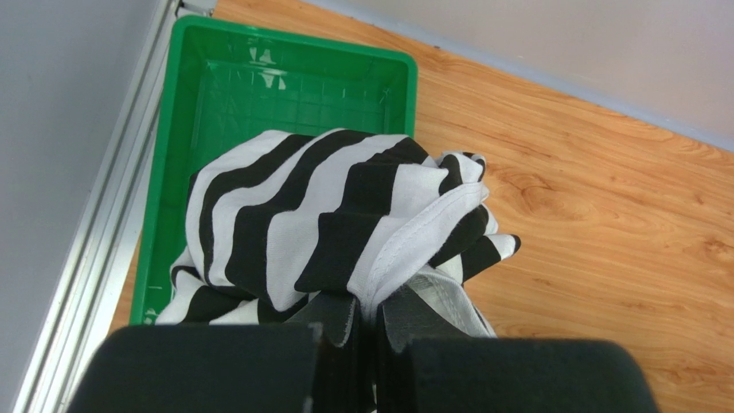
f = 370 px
I want to know how far the spot at 383,65 is from the camera.
Answer:
Looking through the camera, the spot at 383,65 is about 16.0 in away.
What is the depth value of the spot at 262,285?
Answer:
The image puts the spot at 262,285 at a depth of 4.5 in.
Find the distance between the spot at 601,32 and the camera.
Answer:
In this image, the depth of the spot at 601,32 is roughly 15.8 in.
What distance is the spot at 94,115 from the camera at?
Answer:
The depth of the spot at 94,115 is 15.2 in.
When you look at this photo, can you tell me which of the two, the spot at 687,332 or the spot at 238,261, is positioned farther away from the camera that took it?
Answer:
Of the spot at 687,332 and the spot at 238,261, the camera is farther from the spot at 687,332.
